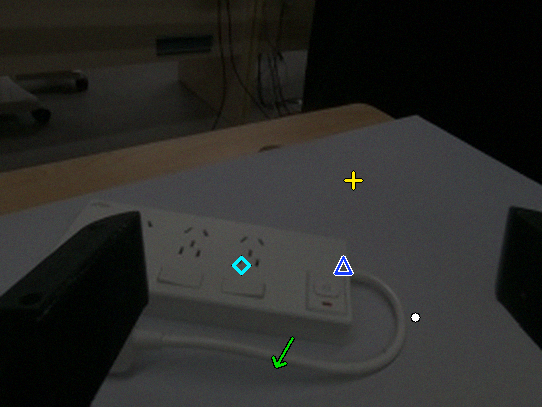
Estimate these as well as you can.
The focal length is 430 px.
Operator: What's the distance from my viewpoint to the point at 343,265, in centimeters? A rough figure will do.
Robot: 33 cm
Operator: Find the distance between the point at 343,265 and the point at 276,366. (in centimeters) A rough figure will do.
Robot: 9 cm
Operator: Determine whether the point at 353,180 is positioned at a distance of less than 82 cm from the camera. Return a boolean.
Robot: True
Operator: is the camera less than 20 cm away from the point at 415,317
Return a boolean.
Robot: False
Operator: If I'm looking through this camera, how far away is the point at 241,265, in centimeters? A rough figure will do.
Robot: 31 cm
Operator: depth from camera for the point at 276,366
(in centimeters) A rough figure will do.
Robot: 28 cm
